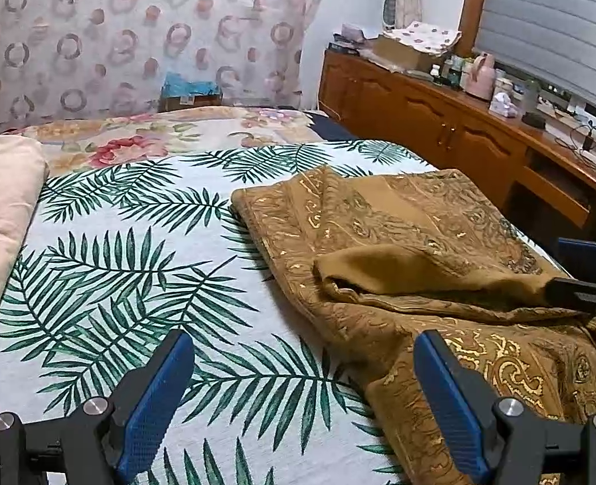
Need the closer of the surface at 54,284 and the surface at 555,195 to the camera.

the surface at 54,284

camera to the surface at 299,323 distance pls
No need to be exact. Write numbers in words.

ten inches

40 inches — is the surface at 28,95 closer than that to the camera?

no

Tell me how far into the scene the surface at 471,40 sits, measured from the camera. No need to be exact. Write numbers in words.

sixty-four inches

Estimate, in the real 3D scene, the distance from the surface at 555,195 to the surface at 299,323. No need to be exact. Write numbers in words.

forty-nine inches

